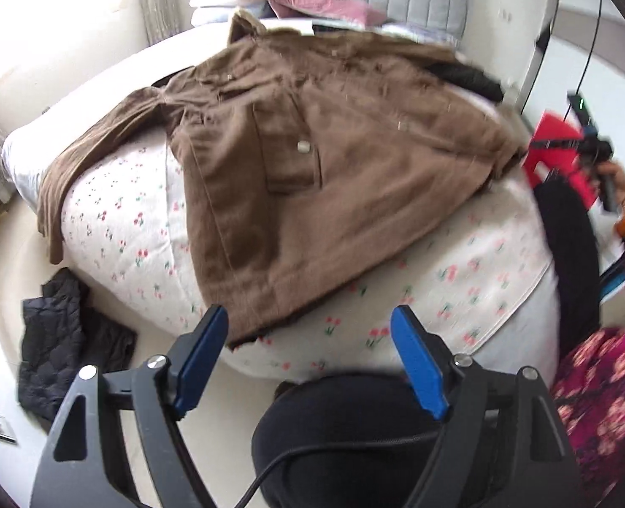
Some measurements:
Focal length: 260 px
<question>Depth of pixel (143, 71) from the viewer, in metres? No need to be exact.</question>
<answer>That's 0.57 metres.</answer>
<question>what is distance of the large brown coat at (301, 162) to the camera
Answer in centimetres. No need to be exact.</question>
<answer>Somewhere near 25 centimetres.</answer>
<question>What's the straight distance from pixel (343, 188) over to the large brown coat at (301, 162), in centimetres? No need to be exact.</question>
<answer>Approximately 5 centimetres.</answer>
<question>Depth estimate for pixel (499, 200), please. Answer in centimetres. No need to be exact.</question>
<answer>I'd say 26 centimetres.</answer>
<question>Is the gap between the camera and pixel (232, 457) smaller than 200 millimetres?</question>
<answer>no</answer>
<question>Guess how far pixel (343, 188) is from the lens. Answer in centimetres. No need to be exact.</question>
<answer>It's 23 centimetres away.</answer>
